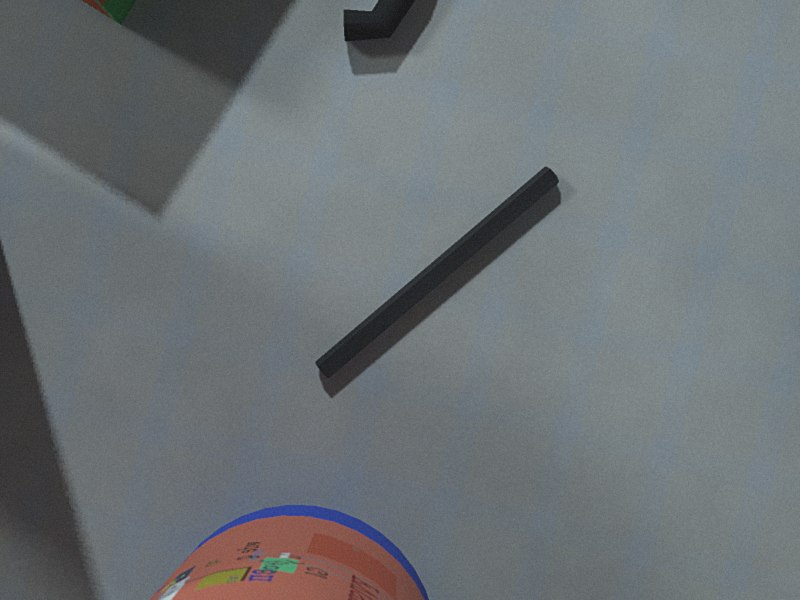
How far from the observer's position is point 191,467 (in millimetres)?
261

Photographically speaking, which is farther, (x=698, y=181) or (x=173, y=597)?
(x=698, y=181)

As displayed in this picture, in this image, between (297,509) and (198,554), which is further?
(297,509)

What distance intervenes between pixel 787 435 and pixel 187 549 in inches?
5.31

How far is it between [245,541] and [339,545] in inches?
0.70

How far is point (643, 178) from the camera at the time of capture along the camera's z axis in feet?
0.859

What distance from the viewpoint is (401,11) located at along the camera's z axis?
0.257m

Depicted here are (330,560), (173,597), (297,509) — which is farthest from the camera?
(297,509)

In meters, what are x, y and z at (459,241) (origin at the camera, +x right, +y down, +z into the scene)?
(0.013, -0.013, 0.259)

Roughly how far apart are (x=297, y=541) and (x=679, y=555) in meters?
0.092

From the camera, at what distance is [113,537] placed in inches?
10.26

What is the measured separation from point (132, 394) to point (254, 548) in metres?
0.064

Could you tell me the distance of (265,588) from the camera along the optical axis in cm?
18.0

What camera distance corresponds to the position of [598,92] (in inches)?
10.33

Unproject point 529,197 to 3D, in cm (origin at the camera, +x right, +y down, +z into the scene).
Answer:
(2.8, -2.2, 25.8)

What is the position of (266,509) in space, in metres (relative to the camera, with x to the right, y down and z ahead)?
(-0.029, 0.046, 0.258)

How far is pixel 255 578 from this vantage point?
0.611 ft

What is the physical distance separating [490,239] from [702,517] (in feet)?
0.253

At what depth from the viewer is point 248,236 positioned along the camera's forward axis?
0.262 meters

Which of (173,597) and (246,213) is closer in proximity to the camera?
(173,597)

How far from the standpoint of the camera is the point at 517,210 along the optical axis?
25.8 centimetres

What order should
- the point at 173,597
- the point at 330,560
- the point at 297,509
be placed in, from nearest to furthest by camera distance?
the point at 173,597
the point at 330,560
the point at 297,509

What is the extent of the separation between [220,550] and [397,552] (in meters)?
0.050
